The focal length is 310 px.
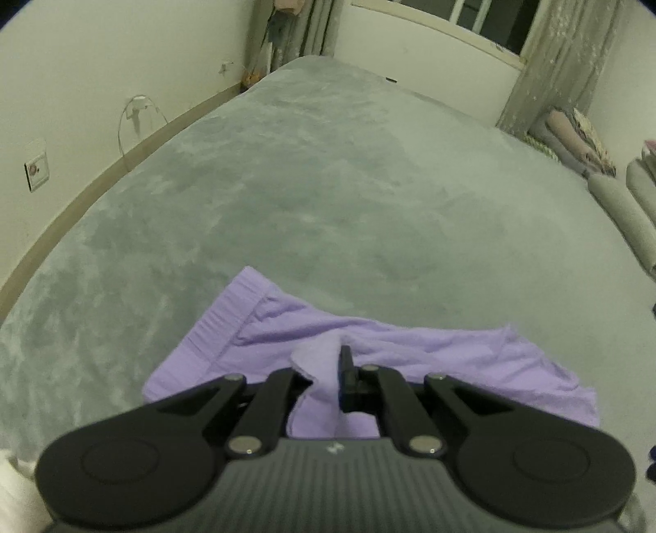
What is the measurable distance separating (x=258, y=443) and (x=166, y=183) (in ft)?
1.046

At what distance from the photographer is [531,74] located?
1.504m

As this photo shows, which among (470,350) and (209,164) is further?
(209,164)

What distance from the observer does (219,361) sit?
0.542ft

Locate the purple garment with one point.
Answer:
(410, 349)

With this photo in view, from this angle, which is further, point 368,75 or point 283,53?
point 283,53

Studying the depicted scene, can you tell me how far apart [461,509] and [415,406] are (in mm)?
39

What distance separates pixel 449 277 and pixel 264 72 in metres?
2.118

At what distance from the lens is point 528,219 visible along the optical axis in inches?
19.65

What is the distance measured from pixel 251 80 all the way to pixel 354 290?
7.050 feet

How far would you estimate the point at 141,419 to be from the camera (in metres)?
0.062

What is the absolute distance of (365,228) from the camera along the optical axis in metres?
0.326

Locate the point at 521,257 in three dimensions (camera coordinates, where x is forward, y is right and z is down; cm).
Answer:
(39.1, 27.6, -3.6)

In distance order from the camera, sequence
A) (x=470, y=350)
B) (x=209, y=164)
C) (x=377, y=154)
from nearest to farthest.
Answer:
(x=470, y=350) < (x=209, y=164) < (x=377, y=154)

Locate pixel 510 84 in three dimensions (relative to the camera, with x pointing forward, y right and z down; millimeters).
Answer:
(1711, 1365, -1547)

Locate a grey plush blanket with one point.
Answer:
[328, 197]

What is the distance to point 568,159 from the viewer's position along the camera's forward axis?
1450mm

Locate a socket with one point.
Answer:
[37,170]

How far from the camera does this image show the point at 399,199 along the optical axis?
0.393 m

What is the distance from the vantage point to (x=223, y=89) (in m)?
1.559
